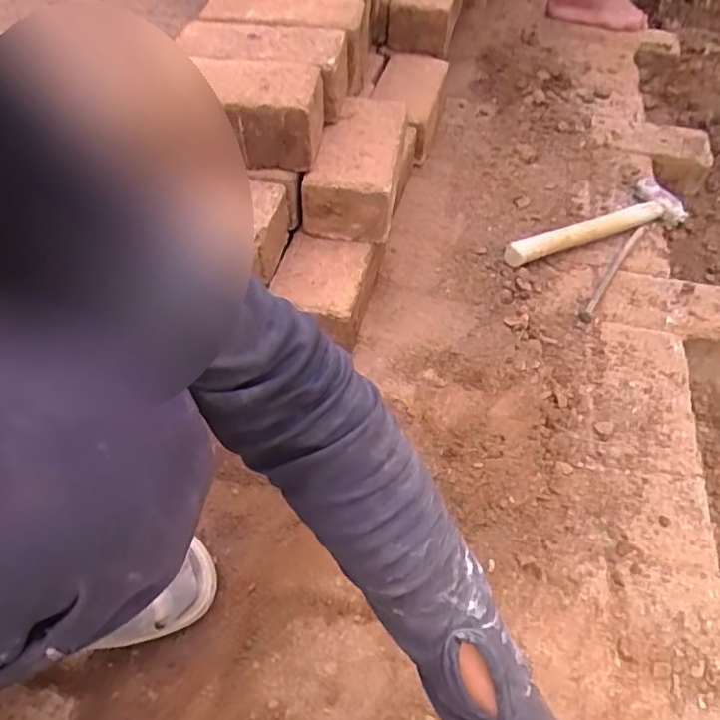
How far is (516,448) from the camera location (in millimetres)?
643

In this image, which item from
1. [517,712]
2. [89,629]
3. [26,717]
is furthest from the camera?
[26,717]

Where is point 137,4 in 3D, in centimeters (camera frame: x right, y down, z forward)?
(-53.3, -85.0, 145.6)

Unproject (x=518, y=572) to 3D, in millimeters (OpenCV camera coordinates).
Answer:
(150, 202, 578)

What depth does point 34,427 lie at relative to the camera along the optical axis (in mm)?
181

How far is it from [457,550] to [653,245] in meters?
0.742

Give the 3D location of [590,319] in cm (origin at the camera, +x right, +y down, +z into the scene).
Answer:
(29.8, -5.2, 78.5)

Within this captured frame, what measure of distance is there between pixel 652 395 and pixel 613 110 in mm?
676

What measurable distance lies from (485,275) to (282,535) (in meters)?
0.450

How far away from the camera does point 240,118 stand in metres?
0.664

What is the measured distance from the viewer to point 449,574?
1.039ft

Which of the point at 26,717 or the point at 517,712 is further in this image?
the point at 26,717

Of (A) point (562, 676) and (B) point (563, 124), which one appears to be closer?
(A) point (562, 676)

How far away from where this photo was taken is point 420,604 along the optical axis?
1.024 feet

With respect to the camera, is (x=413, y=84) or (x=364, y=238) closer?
(x=364, y=238)

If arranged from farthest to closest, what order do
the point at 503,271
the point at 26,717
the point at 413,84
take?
the point at 413,84, the point at 503,271, the point at 26,717

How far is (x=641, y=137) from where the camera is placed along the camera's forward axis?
108.8cm

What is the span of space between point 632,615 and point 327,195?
535 mm

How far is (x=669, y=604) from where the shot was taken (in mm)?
567

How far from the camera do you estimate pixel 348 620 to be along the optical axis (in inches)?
21.60

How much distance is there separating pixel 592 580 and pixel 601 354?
0.296 meters

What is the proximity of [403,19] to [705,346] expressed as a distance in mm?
744

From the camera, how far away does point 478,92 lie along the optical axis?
3.928 ft
